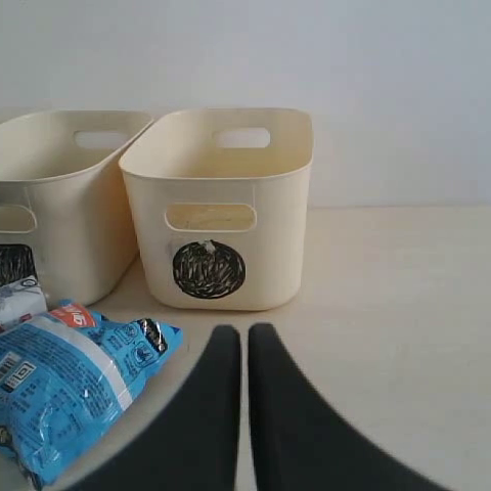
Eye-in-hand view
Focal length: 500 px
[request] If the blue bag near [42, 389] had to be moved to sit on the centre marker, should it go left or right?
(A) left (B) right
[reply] (B) right
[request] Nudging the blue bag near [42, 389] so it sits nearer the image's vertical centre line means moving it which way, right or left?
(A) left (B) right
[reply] (B) right
